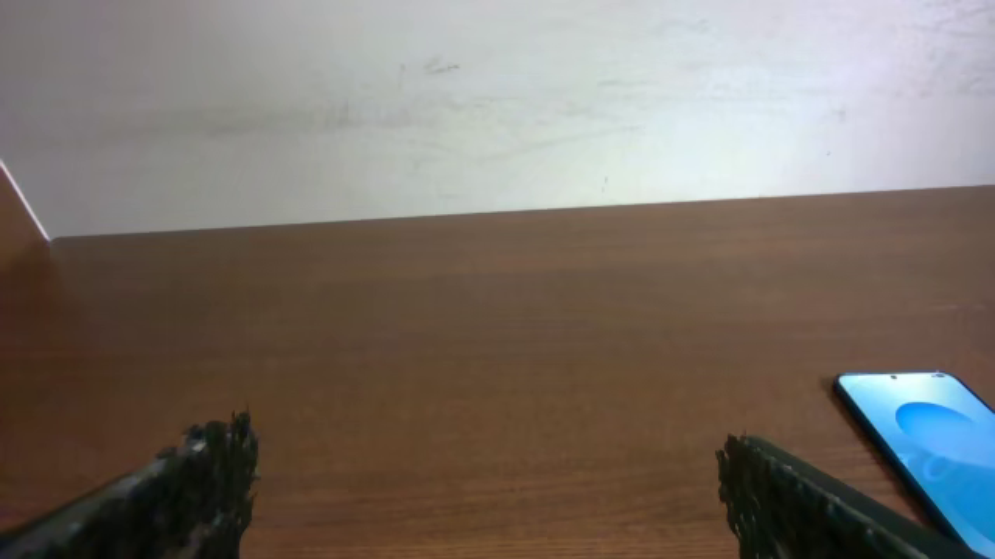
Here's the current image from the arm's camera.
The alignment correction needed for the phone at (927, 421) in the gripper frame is 26 cm right and 14 cm down.
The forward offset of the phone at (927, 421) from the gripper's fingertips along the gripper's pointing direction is 16 cm.
